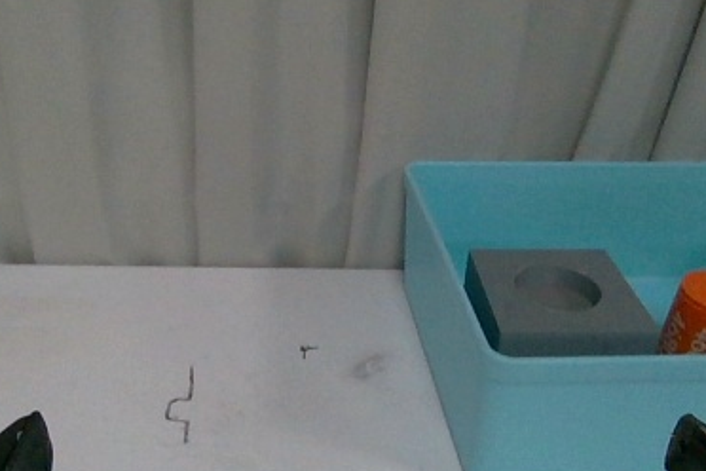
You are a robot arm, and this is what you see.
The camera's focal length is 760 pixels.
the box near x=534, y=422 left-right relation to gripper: Right.
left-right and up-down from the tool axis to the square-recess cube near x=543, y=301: Right by 15.3 cm, then down by 17.7 cm.
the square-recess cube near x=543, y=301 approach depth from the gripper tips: 30.4 cm.
